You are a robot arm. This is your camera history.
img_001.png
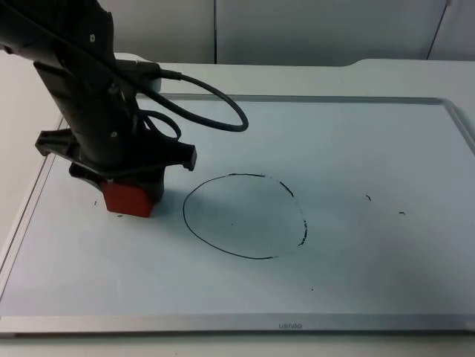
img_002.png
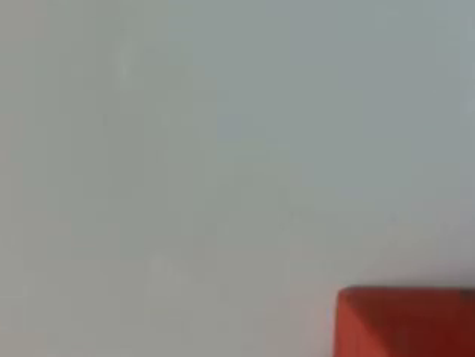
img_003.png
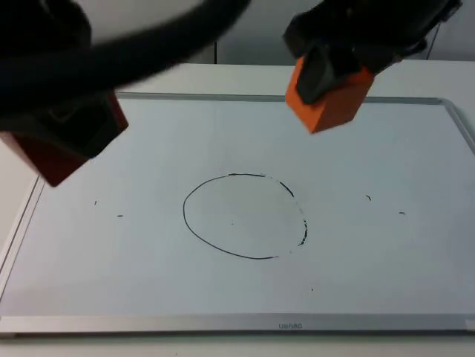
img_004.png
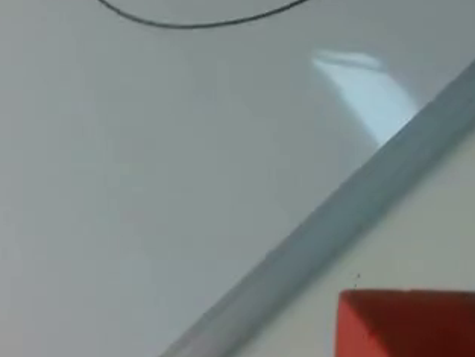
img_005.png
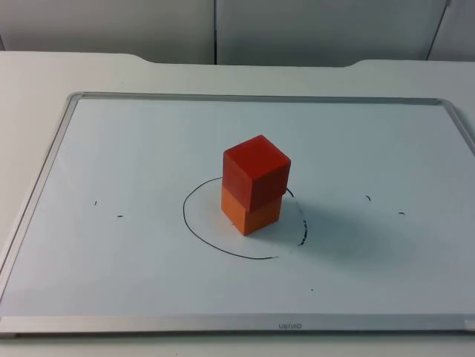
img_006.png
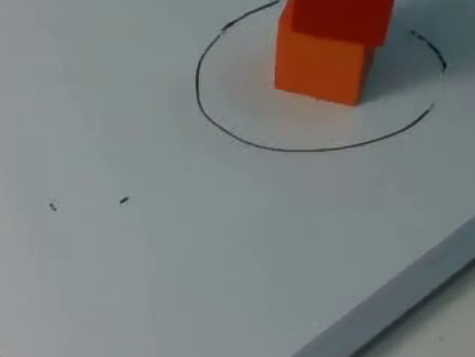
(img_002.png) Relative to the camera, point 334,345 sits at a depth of 0.130 m.
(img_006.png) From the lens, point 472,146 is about 0.517 m away.
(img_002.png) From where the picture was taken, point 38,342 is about 0.130 m away.
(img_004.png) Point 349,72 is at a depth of 0.389 m.
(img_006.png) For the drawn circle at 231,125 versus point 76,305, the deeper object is the drawn circle at 231,125.
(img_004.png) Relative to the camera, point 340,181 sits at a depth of 0.385 m.
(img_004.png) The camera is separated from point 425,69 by 0.392 m.
